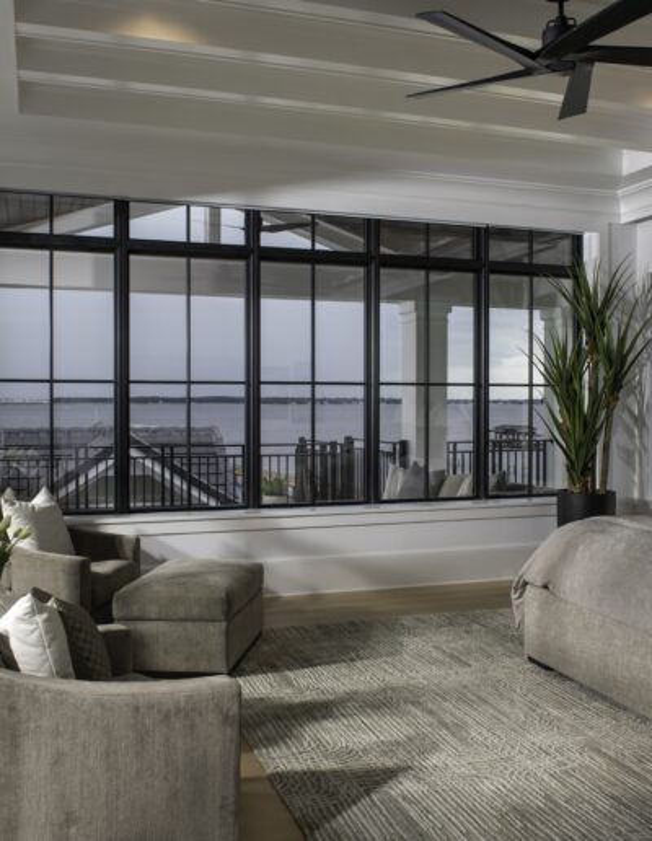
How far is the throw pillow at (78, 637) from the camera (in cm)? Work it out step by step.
Opposite edges: (39, 587), (88, 680)
Physical size: about 30.9 cm
Apparent size = sqrt((88 - 39)^2 + (680 - 587)^2) = 105 px
Focal length: about 880 px
Depth = focal length * physical size / apparent size = 880 * 30.9 / 105 = 259.0 cm
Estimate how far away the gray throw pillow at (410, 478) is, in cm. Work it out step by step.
Opposite edges: (414, 461), (414, 499)
Physical size: about 27.3 cm
Apparent size = 499 - 461 = 38 px
Depth = focal length * physical size / apparent size = 880 * 27.3 / 38 = 632.2 cm
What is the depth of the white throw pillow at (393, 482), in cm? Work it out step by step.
Opposite edges: (397, 465), (388, 500)
Physical size: about 26.0 cm
Apparent size = sqrt((397 - 388)^2 + (500 - 465)^2) = 36 px
Depth = focal length * physical size / apparent size = 880 * 26.0 / 36 = 635.6 cm
